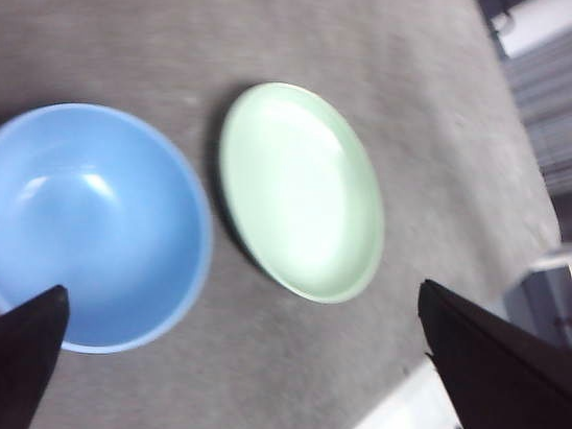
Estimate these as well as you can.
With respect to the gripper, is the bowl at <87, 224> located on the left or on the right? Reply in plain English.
Aligning the TCP with the bowl at <87, 224> requires a shift to the left.
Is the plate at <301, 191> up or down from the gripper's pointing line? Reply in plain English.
In the end effector's frame, the vertical direction toward the plate at <301, 191> is down.
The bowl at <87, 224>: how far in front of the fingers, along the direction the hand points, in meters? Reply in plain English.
Depth-wise, along the approach, the bowl at <87, 224> lies in front of the fingers by 0.166 meters.
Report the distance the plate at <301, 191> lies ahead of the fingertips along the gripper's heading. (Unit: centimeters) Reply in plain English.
The along-axis distance from the fingertips to the plate at <301, 191> works out to 31.0 centimeters.
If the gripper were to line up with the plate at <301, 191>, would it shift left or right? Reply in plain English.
Relative to my fingers, the plate at <301, 191> is on my right.
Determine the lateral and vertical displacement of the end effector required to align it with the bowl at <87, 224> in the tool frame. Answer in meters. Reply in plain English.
The in-plane displacement from the gripper axis to the bowl at <87, 224> amounts to 0.101 meters to the left and 0.059 meters down.
